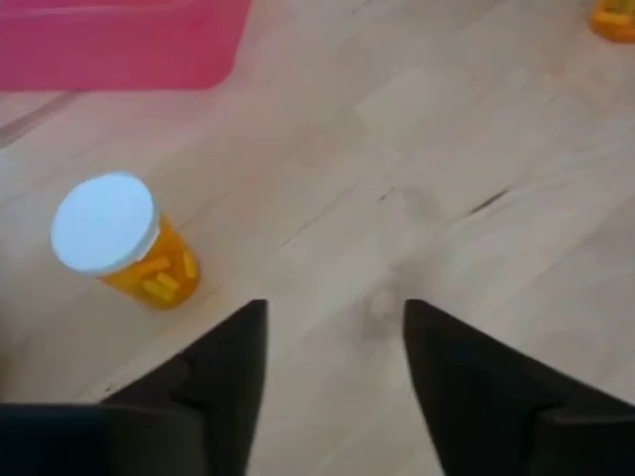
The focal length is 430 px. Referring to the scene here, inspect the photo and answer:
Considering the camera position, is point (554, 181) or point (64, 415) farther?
point (554, 181)

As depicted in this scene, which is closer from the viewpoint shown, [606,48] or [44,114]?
[606,48]

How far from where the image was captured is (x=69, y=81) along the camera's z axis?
28.3cm

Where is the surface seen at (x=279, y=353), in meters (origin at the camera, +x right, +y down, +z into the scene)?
(-0.018, 0.054, 0.200)

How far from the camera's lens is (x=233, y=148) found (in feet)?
0.842

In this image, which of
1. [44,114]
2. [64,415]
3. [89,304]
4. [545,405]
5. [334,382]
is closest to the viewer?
[64,415]

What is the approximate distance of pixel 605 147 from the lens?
0.774ft

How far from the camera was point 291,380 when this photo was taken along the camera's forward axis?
0.638 ft

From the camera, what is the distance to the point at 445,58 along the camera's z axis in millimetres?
274

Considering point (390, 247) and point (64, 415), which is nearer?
point (64, 415)

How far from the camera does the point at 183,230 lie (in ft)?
0.767

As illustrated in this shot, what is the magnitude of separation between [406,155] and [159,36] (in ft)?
0.505

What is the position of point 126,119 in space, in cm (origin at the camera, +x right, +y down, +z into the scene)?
(-12.7, -7.9, 27.5)

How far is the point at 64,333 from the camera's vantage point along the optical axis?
8.36 inches

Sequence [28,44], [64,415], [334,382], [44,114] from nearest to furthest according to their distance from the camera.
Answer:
1. [64,415]
2. [334,382]
3. [28,44]
4. [44,114]

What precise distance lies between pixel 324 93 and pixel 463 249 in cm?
12.9

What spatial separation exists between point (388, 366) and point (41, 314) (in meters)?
0.183

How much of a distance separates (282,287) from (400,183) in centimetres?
8.5

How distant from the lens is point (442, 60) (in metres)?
0.273

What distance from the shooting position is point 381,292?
21.0 cm

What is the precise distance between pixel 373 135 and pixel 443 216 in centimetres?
6.4

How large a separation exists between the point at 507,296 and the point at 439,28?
18.3 cm

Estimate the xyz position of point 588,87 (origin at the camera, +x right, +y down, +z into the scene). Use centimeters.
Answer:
(15.2, -8.5, 25.4)
